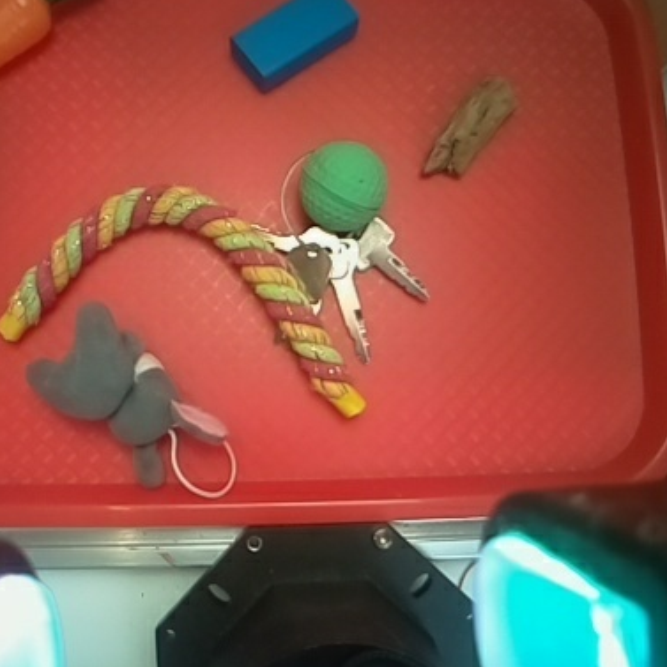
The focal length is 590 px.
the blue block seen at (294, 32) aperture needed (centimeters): 3
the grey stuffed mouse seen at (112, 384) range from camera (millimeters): 247
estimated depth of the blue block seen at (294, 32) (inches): 11
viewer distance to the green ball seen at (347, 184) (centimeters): 26
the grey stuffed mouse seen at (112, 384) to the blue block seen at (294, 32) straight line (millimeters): 193
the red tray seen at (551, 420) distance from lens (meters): 0.28
